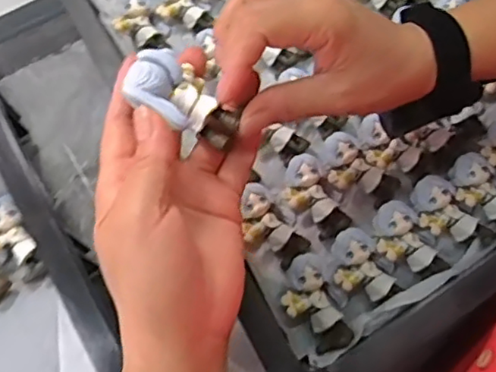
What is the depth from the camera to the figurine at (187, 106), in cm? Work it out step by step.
Opposite edges: (129, 67), (238, 129)
Real size parallel to the image plane ≈ 6.4 cm
Apparent size = sqrt((238 - 129)^2 + (129 - 67)^2) = 125 px
Focal length ≈ 590 px
Depth = focal length * real size / apparent size = 590 * 6.4 / 125 = 30.2 cm
